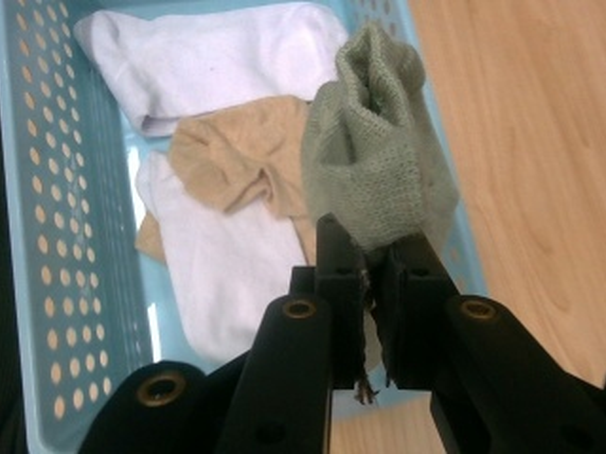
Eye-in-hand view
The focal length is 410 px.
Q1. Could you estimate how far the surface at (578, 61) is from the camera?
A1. 324 millimeters.

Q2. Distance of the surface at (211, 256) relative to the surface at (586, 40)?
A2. 347 millimeters.

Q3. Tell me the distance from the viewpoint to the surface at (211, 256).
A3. 247 millimeters.

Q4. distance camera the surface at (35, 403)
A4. 175 millimeters.

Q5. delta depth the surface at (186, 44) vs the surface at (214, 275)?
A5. 38 millimeters.

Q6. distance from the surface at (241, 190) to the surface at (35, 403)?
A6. 143 millimeters.

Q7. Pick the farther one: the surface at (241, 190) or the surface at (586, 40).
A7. The surface at (586, 40).

